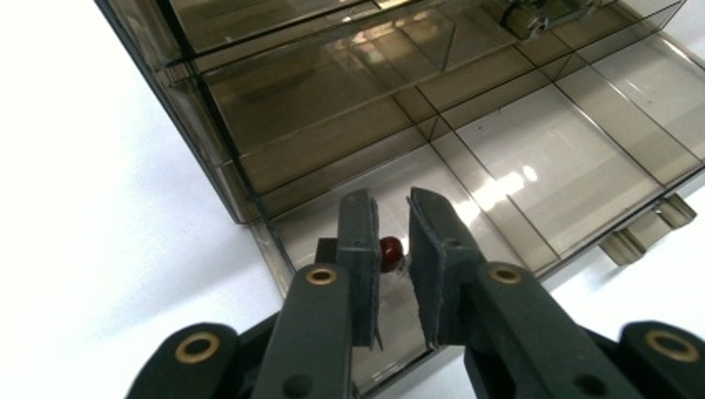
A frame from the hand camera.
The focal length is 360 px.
At what distance from the camera does the open drawer seen at (532, 158) appear in cm? Return JSON.
Answer: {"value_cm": 15.1}
Of the two, the little red bulb seen at (391, 248) and point (266, 175), which one is farther back? Return JSON.
Answer: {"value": "point (266, 175)"}
depth from camera for point (478, 137)
(in cm) Return JSON.
Answer: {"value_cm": 15.5}
Say the depth of point (20, 238). (in cm) Return JSON.
Answer: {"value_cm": 13.1}
